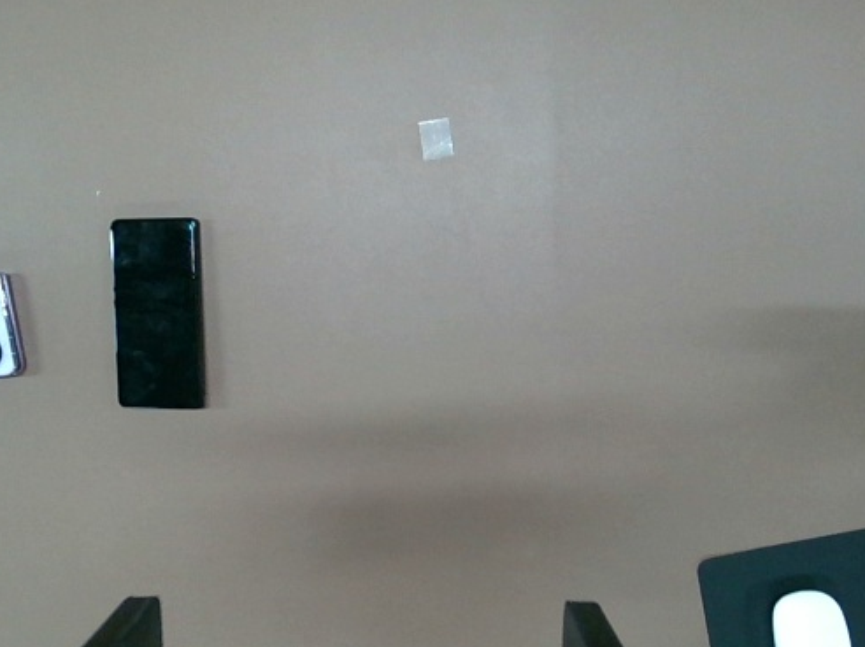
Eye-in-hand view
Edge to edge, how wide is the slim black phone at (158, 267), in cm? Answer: approximately 7 centimeters
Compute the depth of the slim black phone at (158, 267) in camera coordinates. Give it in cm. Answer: approximately 55 centimeters
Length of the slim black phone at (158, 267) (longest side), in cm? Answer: approximately 15 centimeters
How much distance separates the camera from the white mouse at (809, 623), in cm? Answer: approximately 55 centimeters
